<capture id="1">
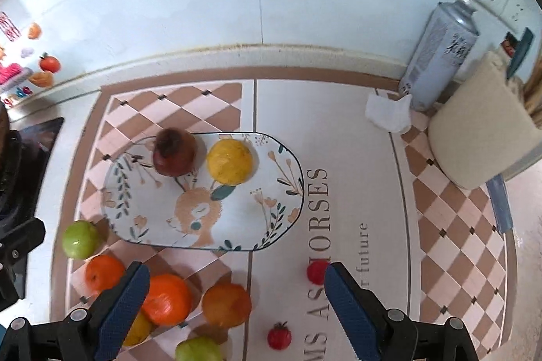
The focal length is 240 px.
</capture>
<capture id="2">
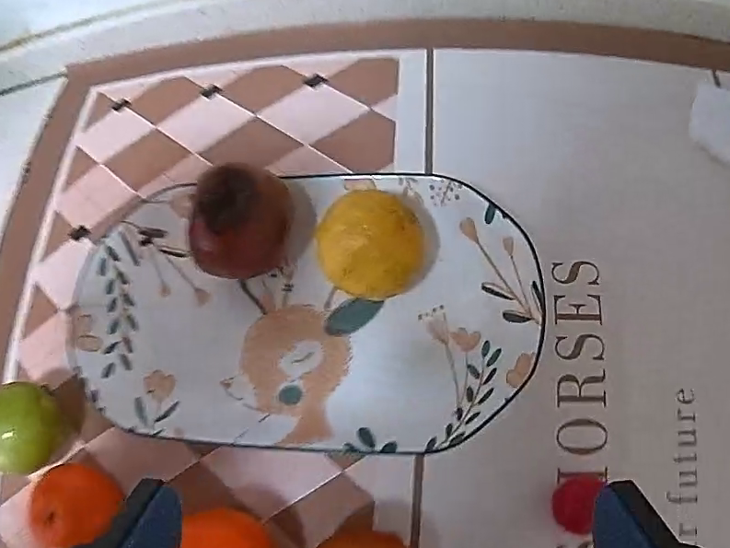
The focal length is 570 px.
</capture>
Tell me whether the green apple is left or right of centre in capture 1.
left
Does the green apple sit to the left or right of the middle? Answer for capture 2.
left
